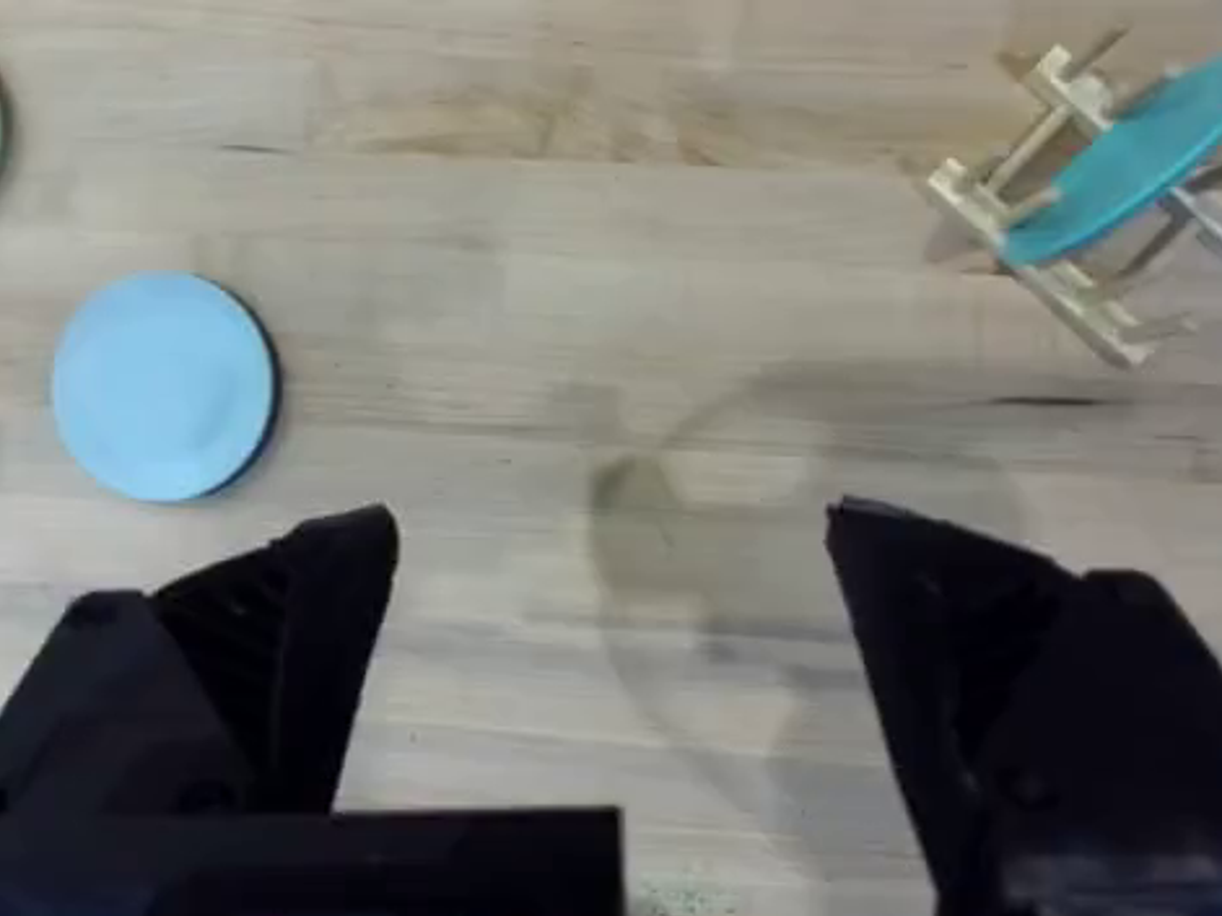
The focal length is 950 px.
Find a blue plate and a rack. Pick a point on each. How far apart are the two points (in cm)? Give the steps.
Blue plate: at (162, 385), depth ≈ 47.5 cm
Rack: at (1059, 97), depth ≈ 43.3 cm
Gap in the image plane ≈ 44.8 cm
Depth gap = 47.5 - 43.3 = 4.2 cm
Straight-line distance = √(gap in the image plane² + depth gap²) = √(44.8² + 4.2²) = 45.0 cm
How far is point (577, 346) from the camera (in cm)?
46.2
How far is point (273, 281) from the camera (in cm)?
47.5
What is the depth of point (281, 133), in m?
0.473
